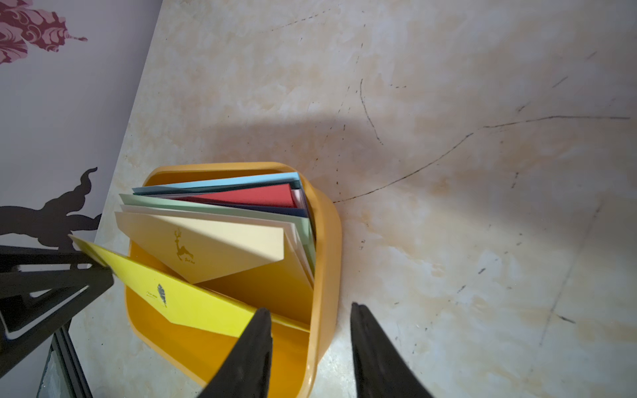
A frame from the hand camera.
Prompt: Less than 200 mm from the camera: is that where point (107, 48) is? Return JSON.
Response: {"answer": false}

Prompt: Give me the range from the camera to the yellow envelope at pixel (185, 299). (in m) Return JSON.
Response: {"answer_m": 0.163}

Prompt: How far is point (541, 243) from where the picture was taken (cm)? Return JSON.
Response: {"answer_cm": 13.8}

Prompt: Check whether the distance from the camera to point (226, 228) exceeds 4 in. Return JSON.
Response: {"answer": true}

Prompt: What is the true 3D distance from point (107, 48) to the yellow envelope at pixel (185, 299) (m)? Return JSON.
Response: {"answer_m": 0.540}

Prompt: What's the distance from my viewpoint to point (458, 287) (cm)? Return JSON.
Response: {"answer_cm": 15.5}

